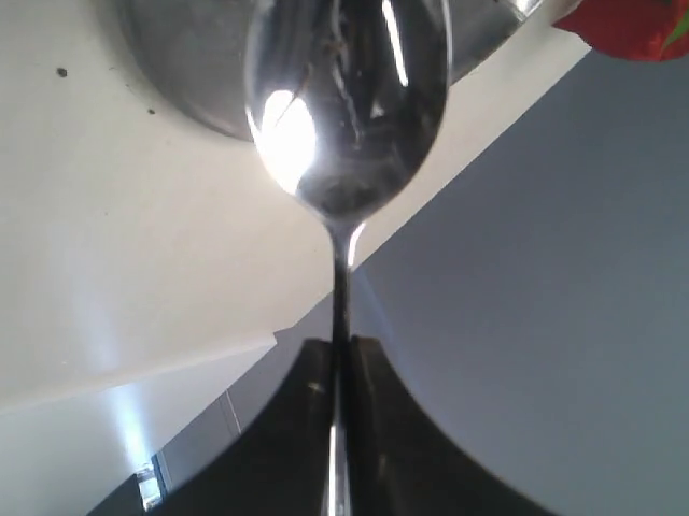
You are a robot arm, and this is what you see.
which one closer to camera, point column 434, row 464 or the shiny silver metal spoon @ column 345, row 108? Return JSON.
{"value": "point column 434, row 464"}
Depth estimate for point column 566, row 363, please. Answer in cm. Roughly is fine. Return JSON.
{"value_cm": 77}
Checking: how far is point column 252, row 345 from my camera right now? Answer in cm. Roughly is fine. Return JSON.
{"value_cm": 75}
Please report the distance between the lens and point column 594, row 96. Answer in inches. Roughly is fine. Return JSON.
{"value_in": 28}
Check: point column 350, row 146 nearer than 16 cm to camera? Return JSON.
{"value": true}
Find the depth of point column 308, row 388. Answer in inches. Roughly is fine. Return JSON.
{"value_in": 4}
